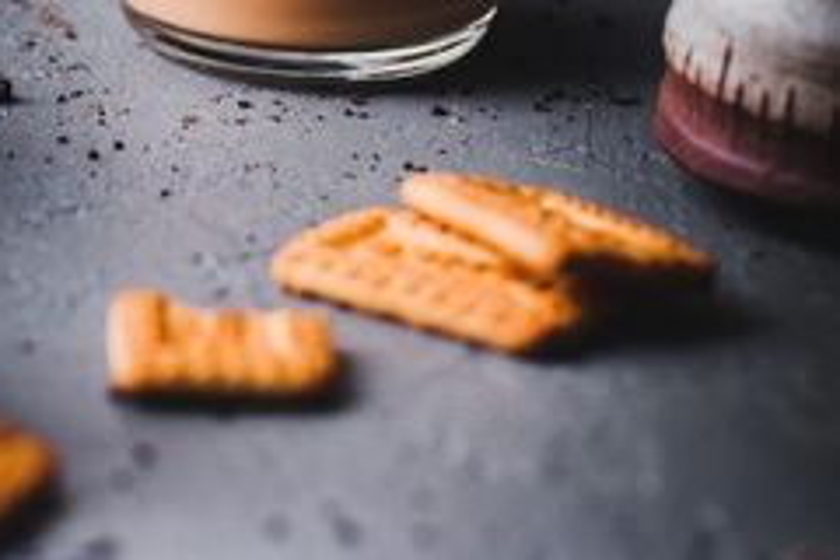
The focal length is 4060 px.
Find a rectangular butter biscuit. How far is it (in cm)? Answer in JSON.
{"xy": [425, 281], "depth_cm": 74.6}
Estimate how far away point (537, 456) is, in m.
0.70
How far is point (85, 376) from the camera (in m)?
0.72
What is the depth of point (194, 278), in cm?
75.8
